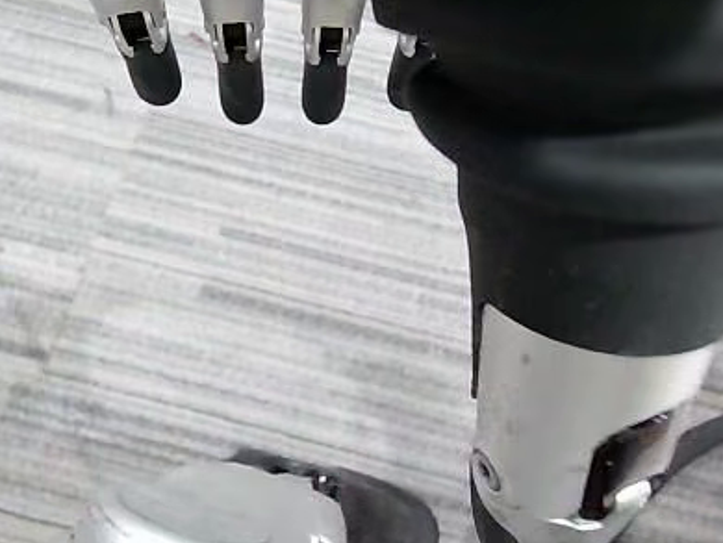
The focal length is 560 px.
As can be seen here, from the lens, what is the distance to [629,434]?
97 millimetres

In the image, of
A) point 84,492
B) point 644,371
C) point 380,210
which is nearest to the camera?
point 644,371

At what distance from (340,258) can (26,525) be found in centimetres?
36.1

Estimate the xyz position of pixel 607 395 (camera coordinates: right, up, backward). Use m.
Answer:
(0.037, -0.019, -0.092)

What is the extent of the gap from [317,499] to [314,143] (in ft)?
1.365

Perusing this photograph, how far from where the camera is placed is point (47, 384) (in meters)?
0.483

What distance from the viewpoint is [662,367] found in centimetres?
8.8

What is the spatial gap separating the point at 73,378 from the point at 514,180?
0.514 m

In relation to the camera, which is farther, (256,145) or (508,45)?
(256,145)

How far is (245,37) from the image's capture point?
0.526 feet

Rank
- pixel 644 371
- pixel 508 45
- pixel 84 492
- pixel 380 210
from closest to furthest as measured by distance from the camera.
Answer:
1. pixel 508 45
2. pixel 644 371
3. pixel 84 492
4. pixel 380 210

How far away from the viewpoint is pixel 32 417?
47.2cm

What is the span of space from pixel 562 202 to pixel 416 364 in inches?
18.91

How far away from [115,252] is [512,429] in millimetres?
509

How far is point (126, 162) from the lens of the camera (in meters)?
0.568

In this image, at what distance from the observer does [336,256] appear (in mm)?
567

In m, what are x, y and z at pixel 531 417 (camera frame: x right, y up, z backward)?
(0.028, -0.025, -0.101)

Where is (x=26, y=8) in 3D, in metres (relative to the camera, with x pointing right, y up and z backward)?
(-0.398, 0.314, -0.618)

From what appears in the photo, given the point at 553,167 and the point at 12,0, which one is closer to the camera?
the point at 553,167

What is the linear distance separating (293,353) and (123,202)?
235 millimetres

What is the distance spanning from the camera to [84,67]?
0.601 metres

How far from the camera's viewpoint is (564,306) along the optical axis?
0.084 metres

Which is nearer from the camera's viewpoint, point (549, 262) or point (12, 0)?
point (549, 262)
